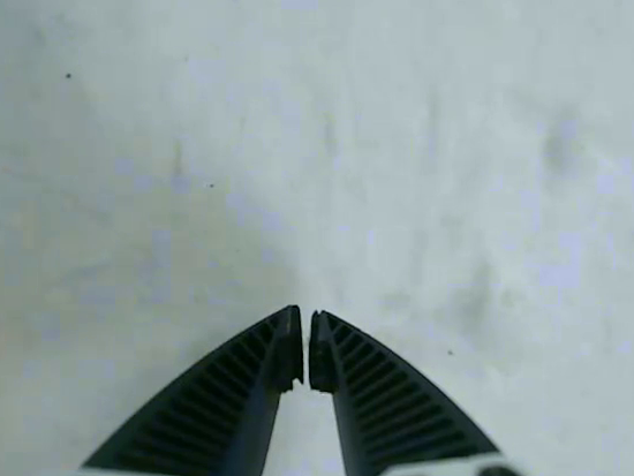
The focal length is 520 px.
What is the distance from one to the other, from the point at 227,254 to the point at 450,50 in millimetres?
75

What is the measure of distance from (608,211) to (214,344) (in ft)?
0.356

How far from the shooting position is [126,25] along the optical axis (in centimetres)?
12.4

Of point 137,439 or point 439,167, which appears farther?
point 439,167

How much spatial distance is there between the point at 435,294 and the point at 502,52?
0.063 m

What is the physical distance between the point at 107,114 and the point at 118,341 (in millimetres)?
56

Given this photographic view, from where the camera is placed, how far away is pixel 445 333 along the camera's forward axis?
137 mm

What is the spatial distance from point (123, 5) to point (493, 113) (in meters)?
0.093

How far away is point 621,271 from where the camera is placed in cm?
13.8

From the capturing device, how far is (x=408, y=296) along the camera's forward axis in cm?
13.5

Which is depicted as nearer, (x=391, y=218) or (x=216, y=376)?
(x=216, y=376)

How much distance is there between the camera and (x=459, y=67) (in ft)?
0.425

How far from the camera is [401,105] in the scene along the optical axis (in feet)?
0.425

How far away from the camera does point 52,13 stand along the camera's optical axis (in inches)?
4.84

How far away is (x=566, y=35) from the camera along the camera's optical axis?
0.427ft

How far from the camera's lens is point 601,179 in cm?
13.5

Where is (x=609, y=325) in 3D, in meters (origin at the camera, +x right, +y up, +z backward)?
(0.079, -0.024, -0.139)

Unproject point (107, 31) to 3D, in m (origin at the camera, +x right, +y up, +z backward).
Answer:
(-0.049, 0.048, -0.124)

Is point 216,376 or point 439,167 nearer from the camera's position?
point 216,376

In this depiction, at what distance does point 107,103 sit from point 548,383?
13.4 cm

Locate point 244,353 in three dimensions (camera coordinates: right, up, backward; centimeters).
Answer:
(-1.5, -2.5, -11.1)
